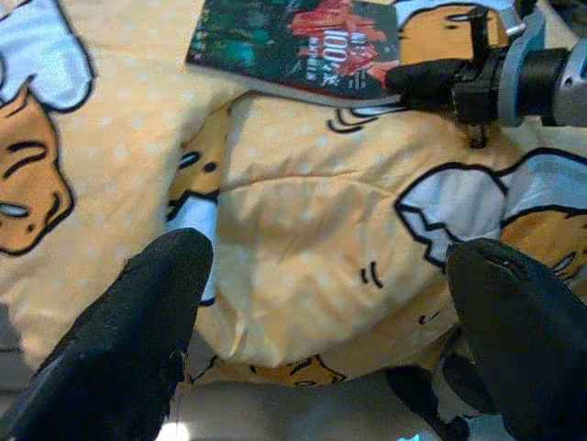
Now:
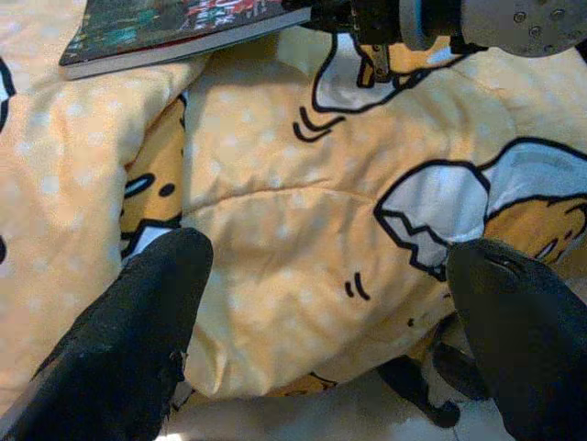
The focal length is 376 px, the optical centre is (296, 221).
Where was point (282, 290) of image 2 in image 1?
[302, 271]
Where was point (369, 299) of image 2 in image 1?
[382, 287]
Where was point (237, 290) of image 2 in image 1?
[260, 266]
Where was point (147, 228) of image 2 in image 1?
[189, 198]
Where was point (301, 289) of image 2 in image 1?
[319, 272]
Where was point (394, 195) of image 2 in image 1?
[414, 192]
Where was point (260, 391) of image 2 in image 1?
[272, 362]
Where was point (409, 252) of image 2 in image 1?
[424, 247]
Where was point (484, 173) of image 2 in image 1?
[502, 179]
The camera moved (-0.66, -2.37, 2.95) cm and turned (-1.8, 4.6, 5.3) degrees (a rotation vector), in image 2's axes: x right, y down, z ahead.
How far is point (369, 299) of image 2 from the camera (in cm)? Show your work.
Match in image 1: (382, 287)
Lens distortion: small
Without the rotation = (382, 287) rotated by (1.8, -4.6, -5.3) degrees = (355, 267)
Shift in y = 267 - 299 = -32 px
Pixels from centre = 267 - 221 = 46 px
Depth = (focal length * move down - pixels from centre * move ahead) / shift = (376 * (-2.37) - 46 * 2.95) / (-32) = (-891.12 - 135.7) / (-32) = -1026.82 / (-32) = 32.1 cm
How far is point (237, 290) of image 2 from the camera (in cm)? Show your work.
Match in image 1: (260, 266)
Lens distortion: small
Without the rotation = (260, 266) rotated by (1.8, -4.6, -5.3) degrees = (233, 259)
Shift in y = 259 - 290 = -31 px
Pixels from centre = 259 - 221 = 38 px
Depth = (focal length * move down - pixels from centre * move ahead) / shift = (376 * (-2.37) - 38 * 2.95) / (-31) = (-891.12 - 112.1) / (-31) = -1003.22 / (-31) = 32.4 cm
